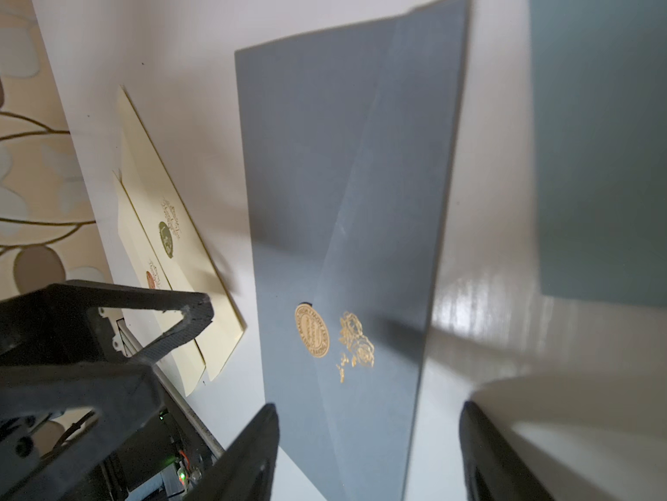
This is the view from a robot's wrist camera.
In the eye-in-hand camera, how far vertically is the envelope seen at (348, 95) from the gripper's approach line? up 8.9 centimeters
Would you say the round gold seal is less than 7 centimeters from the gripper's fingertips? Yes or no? yes
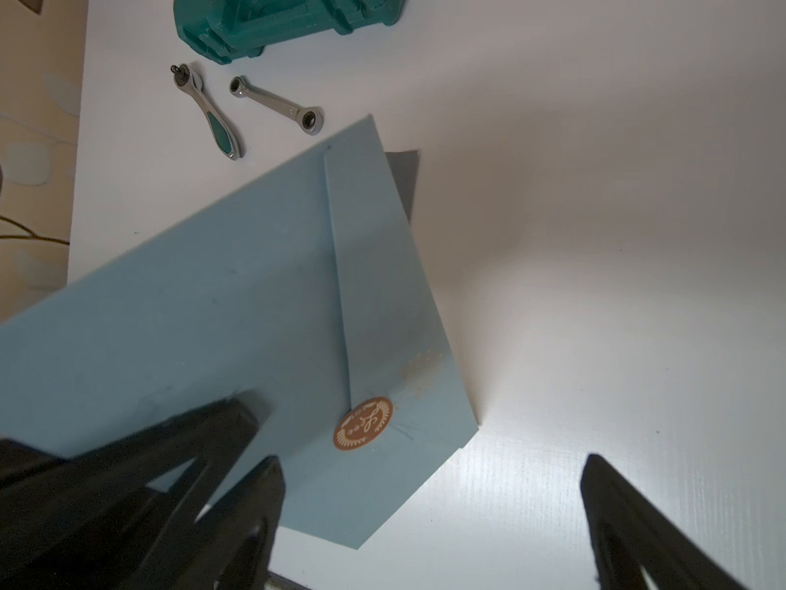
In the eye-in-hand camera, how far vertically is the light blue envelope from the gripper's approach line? up 3.9 centimeters
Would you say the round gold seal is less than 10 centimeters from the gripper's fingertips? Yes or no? yes
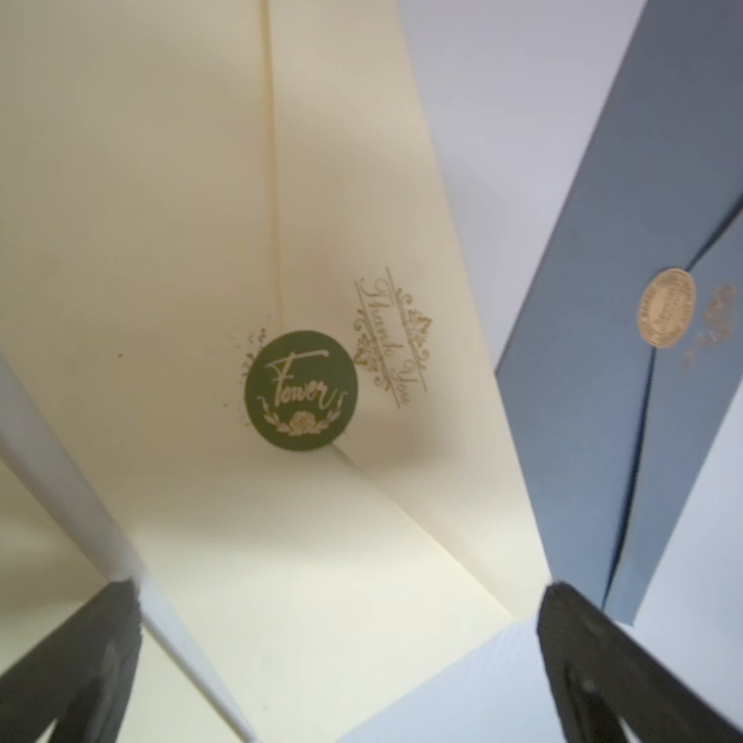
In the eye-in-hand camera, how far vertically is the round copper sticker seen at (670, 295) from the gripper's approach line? up 4.5 centimeters
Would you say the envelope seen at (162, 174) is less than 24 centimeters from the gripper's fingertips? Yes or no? yes
